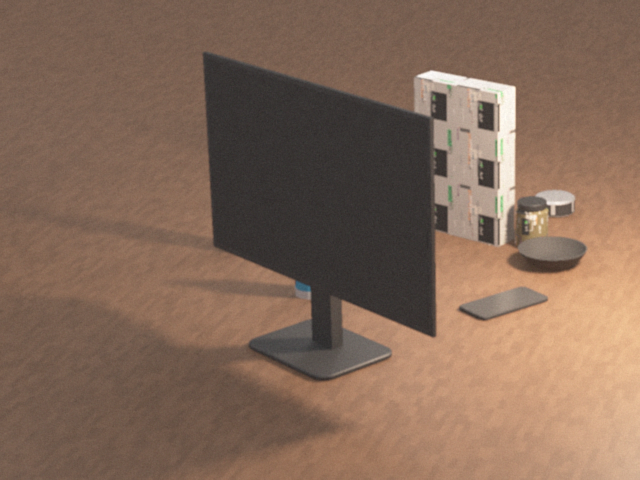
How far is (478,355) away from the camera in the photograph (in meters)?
3.230

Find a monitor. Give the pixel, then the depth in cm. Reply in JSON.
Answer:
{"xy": [323, 206], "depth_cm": 315.1}

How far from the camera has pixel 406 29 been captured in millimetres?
5446

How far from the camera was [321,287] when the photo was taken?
10.539 feet

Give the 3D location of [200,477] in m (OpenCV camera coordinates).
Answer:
(-0.181, 0.359, 2.835)

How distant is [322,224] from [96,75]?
6.714ft

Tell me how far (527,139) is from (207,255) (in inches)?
39.59

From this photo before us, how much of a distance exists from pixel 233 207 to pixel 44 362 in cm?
43.4

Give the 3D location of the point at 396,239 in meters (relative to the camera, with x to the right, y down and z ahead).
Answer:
(0.123, -0.001, 3.020)

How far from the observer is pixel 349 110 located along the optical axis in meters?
3.033

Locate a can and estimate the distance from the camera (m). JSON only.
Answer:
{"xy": [558, 203], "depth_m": 3.862}

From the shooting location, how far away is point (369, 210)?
3056 millimetres

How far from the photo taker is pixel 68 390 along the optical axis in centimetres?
314.9

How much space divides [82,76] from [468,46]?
3.523ft

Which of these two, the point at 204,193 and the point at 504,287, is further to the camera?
the point at 204,193

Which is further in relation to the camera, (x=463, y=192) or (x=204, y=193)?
(x=204, y=193)

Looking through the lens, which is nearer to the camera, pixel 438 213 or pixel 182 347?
pixel 182 347

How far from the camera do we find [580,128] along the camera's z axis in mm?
4465

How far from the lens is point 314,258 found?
3.207 meters
